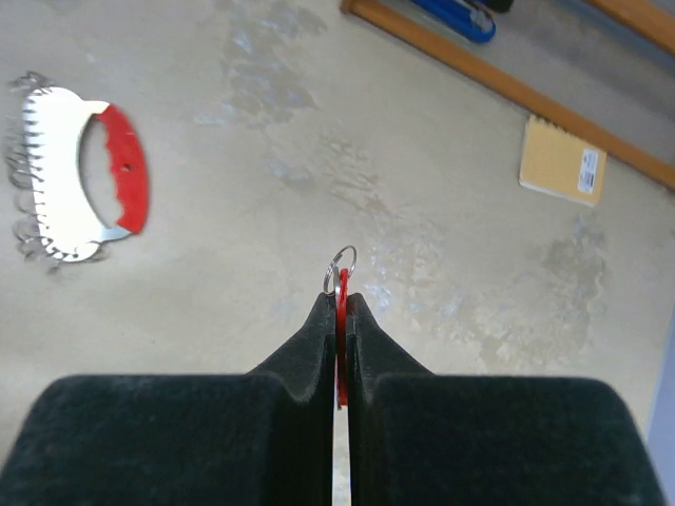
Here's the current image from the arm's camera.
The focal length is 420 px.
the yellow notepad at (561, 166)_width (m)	0.074
